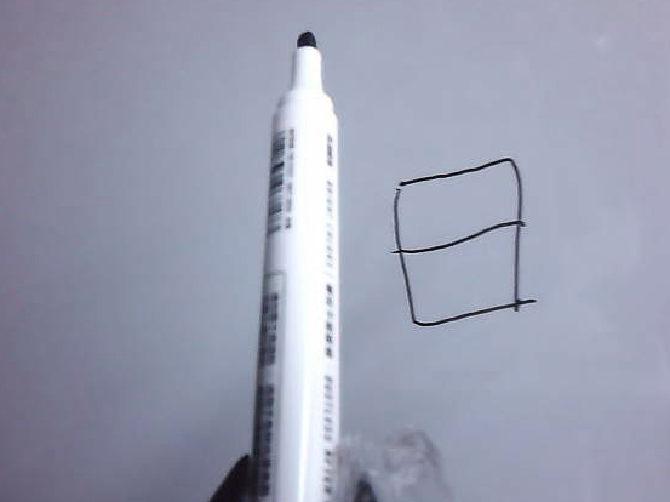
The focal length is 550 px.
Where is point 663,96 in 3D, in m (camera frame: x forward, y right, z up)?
(0.321, 0.194, 0.091)

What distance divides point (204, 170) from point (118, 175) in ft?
0.27

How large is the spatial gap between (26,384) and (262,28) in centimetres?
44.6

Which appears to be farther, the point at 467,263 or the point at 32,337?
the point at 32,337

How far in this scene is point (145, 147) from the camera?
1.472 ft

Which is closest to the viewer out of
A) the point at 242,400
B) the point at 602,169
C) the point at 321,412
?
the point at 321,412

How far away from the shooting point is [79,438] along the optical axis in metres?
0.58

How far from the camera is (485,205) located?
37.4 cm

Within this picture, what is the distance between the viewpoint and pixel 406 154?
38.1 centimetres

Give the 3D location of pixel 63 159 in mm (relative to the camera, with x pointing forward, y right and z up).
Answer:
(478, -230, 78)

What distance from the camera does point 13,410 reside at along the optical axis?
0.60m

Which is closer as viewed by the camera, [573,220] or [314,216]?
[314,216]

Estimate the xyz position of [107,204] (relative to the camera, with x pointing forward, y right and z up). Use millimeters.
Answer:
(479, -194, 40)

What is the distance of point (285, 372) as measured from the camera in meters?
0.09

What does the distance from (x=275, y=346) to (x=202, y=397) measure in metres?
0.45

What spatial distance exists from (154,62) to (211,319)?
214mm

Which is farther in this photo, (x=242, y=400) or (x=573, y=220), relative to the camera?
(x=242, y=400)

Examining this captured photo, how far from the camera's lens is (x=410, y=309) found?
41.9 cm

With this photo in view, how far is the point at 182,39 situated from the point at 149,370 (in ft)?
0.98

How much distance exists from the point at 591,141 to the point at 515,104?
0.05 m

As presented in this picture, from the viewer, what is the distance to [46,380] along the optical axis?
1.892 ft

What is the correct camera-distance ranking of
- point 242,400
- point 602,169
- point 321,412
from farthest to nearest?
point 242,400 > point 602,169 > point 321,412

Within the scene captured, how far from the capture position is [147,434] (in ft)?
1.81
